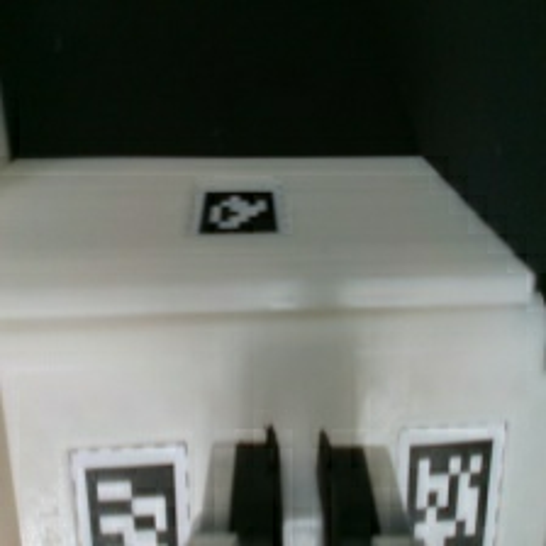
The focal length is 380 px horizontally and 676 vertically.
- From where this photo was taken, how far away is the surface at (498, 291)? (in m) Just the number.
= 0.085
- What's the z-distance of the surface at (113, 54) from the camera? (in m) Just the number.
= 0.119
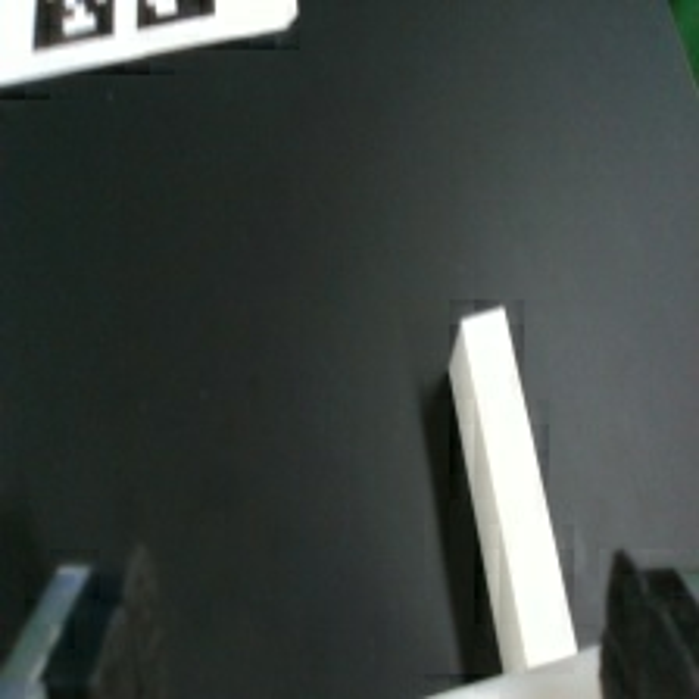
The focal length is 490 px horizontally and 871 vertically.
- From where this photo was taken, how far away is the surface at (188, 594)? (in m) Just the number.
= 0.221
- What's the z-distance of the surface at (313, 560) from the camera? (in m) Just the number.
= 0.226
